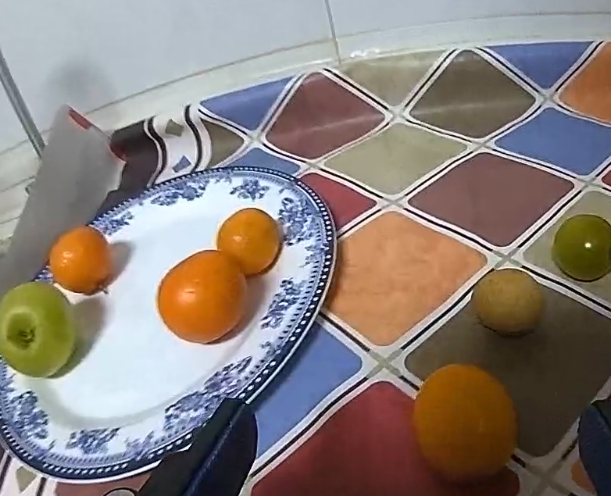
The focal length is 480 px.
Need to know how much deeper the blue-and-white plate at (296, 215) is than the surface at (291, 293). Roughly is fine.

4 cm

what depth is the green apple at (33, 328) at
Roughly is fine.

21 cm

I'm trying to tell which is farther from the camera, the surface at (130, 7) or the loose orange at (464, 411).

the surface at (130, 7)

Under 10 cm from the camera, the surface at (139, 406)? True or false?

false

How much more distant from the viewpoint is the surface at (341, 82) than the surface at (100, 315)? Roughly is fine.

7 cm

